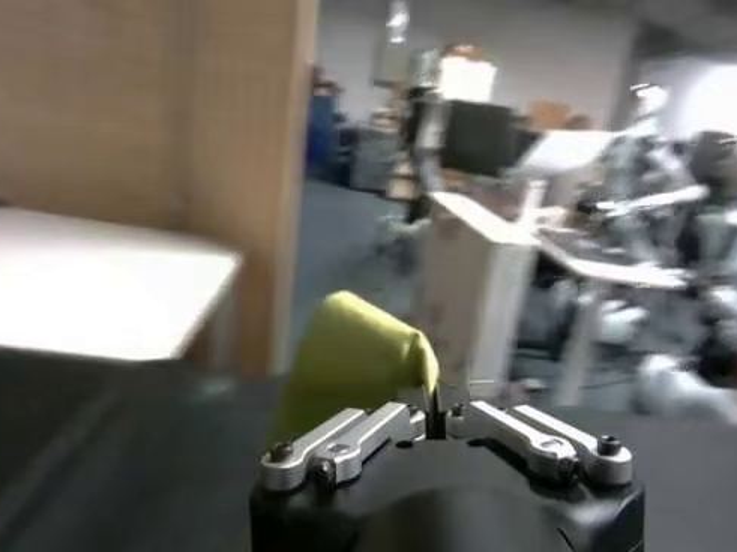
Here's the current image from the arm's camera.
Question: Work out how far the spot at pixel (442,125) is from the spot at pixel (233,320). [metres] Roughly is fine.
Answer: 1.5

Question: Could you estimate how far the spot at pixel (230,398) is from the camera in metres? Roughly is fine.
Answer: 0.6

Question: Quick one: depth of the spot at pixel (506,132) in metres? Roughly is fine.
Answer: 2.2

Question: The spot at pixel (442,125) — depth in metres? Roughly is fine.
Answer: 2.3

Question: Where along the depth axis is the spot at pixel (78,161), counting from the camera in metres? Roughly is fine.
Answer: 1.3

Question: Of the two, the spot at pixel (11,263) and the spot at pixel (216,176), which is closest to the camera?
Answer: spot at pixel (11,263)

